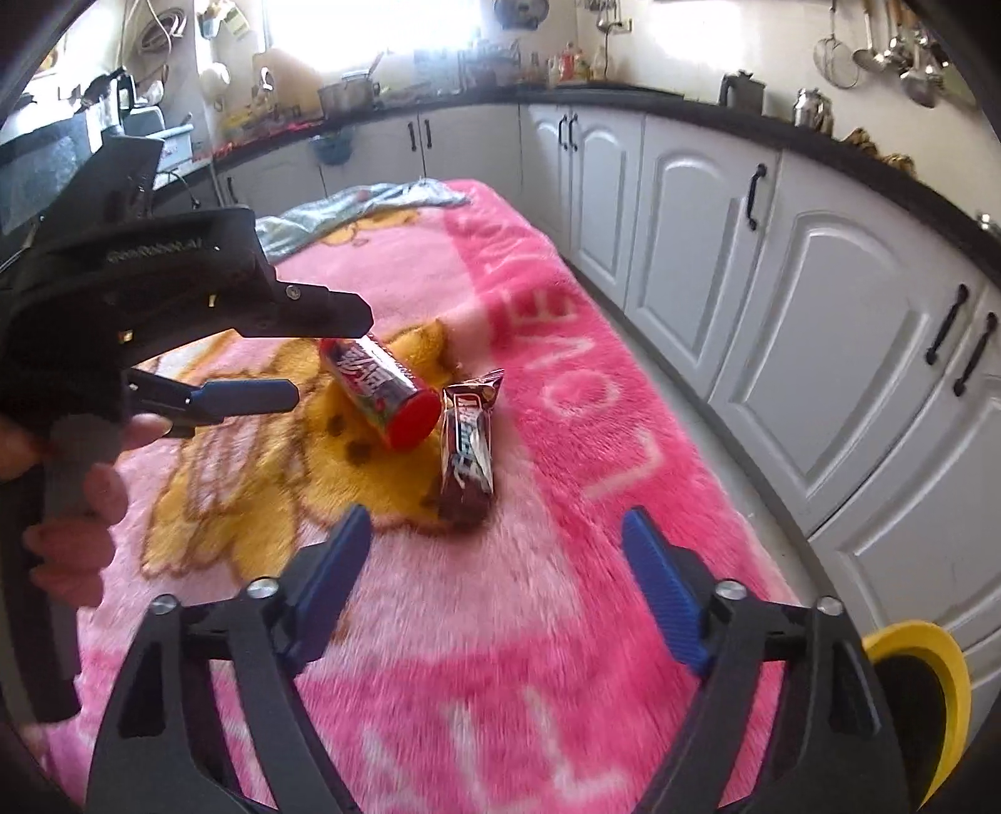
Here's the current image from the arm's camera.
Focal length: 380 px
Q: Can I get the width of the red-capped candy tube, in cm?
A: About 3.0 cm
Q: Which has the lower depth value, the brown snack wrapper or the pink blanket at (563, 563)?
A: The pink blanket
